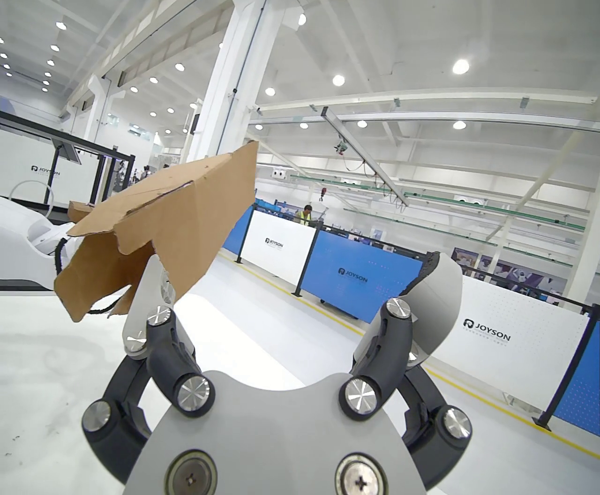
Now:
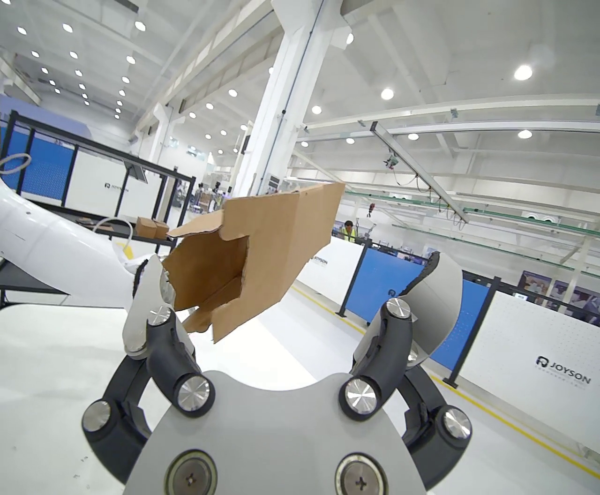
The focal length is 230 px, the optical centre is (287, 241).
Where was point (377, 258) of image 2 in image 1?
[330, 240]
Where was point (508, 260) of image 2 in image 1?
[442, 239]
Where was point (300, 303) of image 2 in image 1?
[258, 287]
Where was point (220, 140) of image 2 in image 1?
[167, 119]
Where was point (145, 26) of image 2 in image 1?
out of view
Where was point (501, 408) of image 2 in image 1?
[437, 366]
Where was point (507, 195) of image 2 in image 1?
[444, 181]
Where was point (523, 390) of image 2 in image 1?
[455, 349]
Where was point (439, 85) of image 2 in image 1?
[387, 74]
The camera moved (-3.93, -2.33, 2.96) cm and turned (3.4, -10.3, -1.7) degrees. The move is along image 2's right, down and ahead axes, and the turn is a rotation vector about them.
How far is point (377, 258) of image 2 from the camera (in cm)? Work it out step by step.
Match in image 1: (330, 240)
Lens distortion: small
With the camera's turn undone = (330, 240) rotated by (-3.4, 10.3, 1.7) degrees = (375, 256)
Shift in x = 375 - 377 = -2 px, too small to triangulate
Depth by eye ≈ 266.0 cm
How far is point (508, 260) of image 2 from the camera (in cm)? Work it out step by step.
Match in image 1: (442, 239)
Lens distortion: too large to triangulate
Depth by eye ≈ 392.9 cm
